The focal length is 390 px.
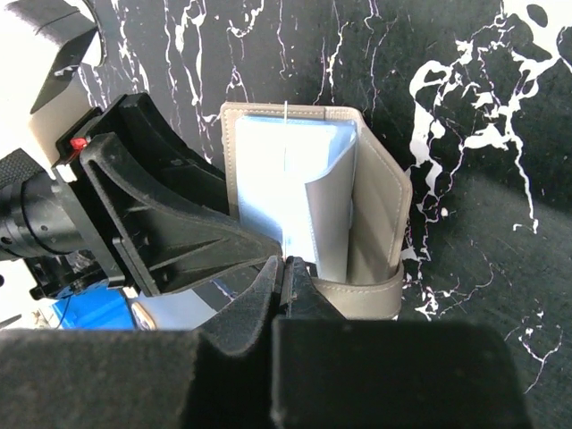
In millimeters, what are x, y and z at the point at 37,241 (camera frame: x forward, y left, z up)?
(230, 144, -16)

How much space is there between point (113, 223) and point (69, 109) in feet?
0.211

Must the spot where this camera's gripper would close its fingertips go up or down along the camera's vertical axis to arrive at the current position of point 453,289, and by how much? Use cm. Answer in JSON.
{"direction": "down", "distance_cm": 2.3}

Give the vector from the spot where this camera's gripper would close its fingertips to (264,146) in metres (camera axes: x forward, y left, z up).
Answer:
(0.064, 0.011, 0.056)

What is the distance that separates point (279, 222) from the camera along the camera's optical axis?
223mm

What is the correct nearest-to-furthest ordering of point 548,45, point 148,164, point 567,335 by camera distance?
1. point 548,45
2. point 567,335
3. point 148,164

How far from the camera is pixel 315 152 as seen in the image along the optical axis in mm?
198

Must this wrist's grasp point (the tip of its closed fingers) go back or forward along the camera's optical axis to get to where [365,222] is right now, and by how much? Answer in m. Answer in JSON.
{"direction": "forward", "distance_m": 0.052}

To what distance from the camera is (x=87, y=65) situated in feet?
1.582

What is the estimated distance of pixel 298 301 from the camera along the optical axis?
0.095 meters

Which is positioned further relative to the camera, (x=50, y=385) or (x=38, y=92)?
(x=38, y=92)

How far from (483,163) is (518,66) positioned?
0.043m

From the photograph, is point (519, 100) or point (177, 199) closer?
point (519, 100)

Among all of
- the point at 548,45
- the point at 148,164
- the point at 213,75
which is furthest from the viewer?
the point at 213,75

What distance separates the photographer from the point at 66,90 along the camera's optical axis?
208 millimetres

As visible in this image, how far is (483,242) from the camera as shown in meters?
0.188

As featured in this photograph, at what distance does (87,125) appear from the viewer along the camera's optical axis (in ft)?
0.695

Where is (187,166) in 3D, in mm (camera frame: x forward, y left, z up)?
(247, 62, 30)

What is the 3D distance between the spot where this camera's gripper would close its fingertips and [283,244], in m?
0.076

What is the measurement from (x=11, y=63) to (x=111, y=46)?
0.272 metres

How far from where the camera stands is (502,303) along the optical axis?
0.632 ft

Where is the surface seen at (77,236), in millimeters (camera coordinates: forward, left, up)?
(230, 121, -13)

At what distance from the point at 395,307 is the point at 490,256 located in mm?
54

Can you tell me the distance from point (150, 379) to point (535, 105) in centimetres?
17.0

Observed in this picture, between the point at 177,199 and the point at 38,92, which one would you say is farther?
the point at 177,199

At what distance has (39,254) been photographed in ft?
0.796

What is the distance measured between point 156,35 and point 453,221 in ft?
0.944
